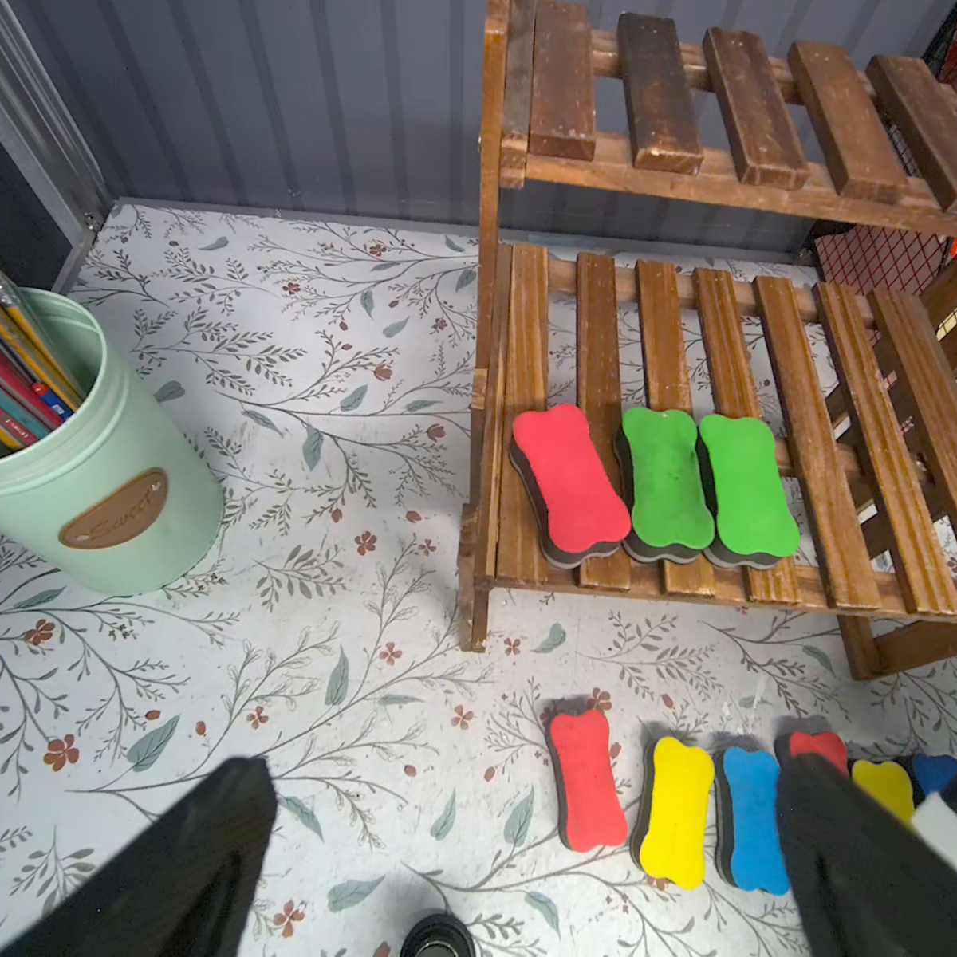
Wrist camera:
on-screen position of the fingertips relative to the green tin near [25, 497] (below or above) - below
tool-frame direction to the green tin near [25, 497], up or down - down
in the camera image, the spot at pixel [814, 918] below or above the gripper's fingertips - below
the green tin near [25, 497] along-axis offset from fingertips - 16.3 centimetres
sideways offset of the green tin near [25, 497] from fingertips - left: 23.5 centimetres
